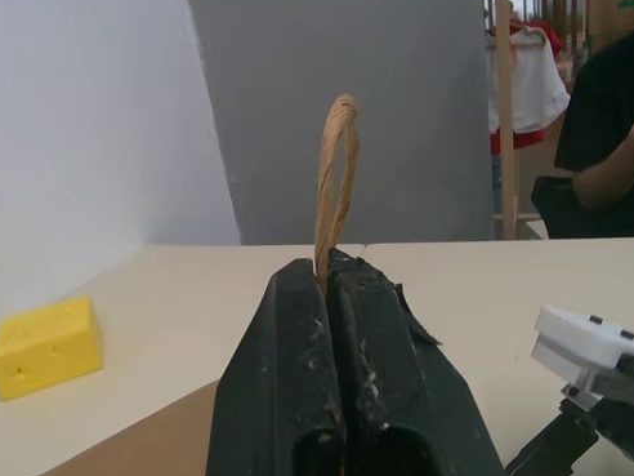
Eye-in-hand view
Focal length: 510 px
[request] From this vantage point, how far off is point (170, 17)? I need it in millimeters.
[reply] Maybe 878 millimeters.
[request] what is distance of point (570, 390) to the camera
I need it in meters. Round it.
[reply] Maybe 0.25 meters.
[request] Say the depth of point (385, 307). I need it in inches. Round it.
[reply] Estimated at 3 inches.
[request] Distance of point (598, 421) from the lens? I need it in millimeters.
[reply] Its depth is about 248 millimeters.
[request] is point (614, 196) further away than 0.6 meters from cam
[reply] Yes.
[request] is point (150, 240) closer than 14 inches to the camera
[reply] No.
